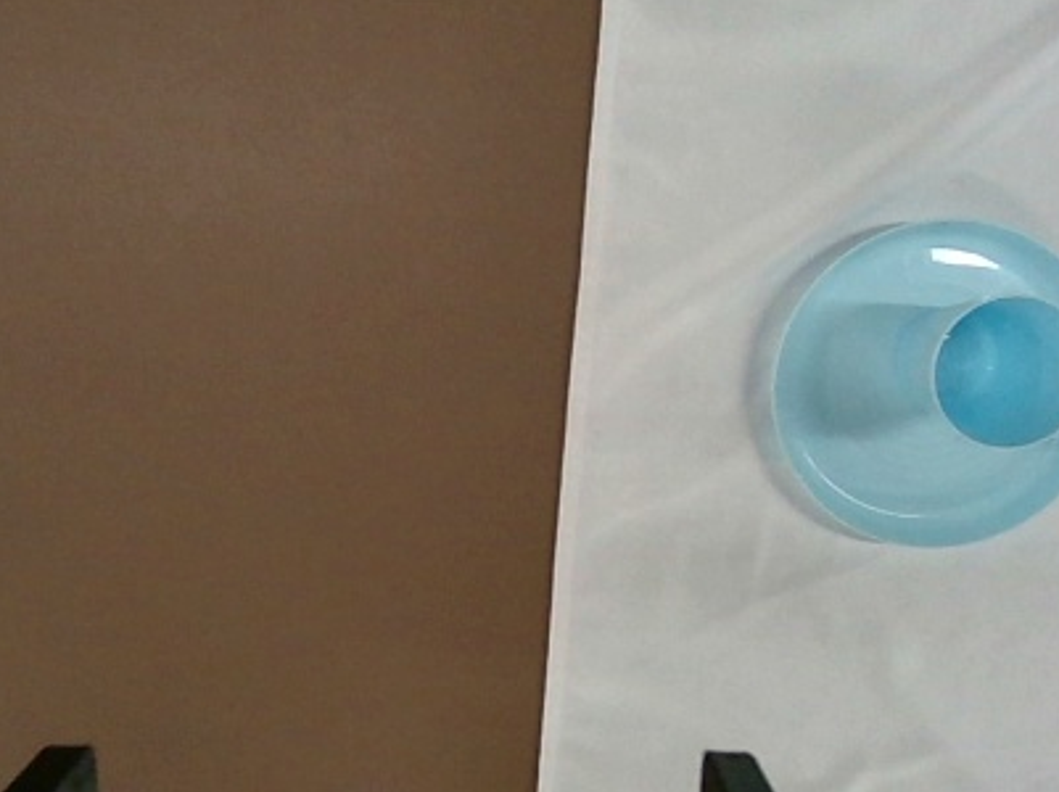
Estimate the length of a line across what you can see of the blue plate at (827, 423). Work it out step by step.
True size ≈ 18.3 cm
Edges: (940, 223), (940, 545)
Size in the image = 545 − 223 = 322 px
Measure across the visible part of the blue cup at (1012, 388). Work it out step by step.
True size ≈ 7.6 cm
Edges: (1012, 299), (1012, 444)
Size in the image = 444 − 299 = 145 px
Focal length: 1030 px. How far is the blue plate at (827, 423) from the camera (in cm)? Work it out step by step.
Distance = focal length × true size / size in the image = 1030 × 18.3 / 322 = 58.5 cm
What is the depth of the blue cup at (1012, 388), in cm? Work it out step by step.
Distance = focal length × true size / size in the image = 1030 × 7.6 / 145 = 54.0 cm
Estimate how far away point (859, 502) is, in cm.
58.6
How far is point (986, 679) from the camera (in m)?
0.603
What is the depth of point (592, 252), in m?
0.581
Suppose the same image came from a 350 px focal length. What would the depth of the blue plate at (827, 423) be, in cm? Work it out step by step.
Distance = focal length × true size / size in the image = 350 × 18.3 / 322 = 19.9 cm
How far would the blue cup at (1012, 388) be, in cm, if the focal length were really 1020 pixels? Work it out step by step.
Distance = focal length × true size / size in the image = 1020 × 7.6 / 145 = 53.5 cm
